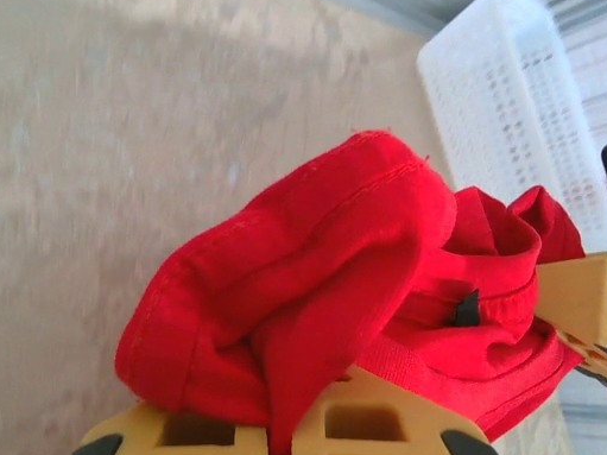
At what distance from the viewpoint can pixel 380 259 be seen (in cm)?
7.1

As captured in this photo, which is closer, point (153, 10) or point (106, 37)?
point (106, 37)

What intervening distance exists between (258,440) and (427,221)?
0.129 ft

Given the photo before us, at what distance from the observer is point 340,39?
1.318 ft

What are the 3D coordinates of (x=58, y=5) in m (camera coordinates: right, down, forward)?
(-0.118, -0.107, 0.209)

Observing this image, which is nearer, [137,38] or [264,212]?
[264,212]

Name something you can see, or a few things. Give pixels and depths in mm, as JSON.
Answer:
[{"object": "basket", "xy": [504, 105], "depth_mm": 435}]

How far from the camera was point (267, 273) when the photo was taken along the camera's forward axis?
0.236 ft

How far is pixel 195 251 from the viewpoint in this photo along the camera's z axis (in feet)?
0.234

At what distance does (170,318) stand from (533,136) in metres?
0.425

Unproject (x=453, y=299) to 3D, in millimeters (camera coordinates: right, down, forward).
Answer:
(46, 22, 148)

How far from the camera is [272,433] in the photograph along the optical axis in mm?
66

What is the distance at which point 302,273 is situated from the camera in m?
0.071

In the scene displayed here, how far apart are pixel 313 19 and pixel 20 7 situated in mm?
237

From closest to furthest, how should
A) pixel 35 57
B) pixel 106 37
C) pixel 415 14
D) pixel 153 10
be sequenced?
1. pixel 35 57
2. pixel 106 37
3. pixel 153 10
4. pixel 415 14

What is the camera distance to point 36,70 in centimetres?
19.5

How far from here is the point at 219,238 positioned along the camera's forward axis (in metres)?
0.072

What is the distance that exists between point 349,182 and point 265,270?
0.061 ft
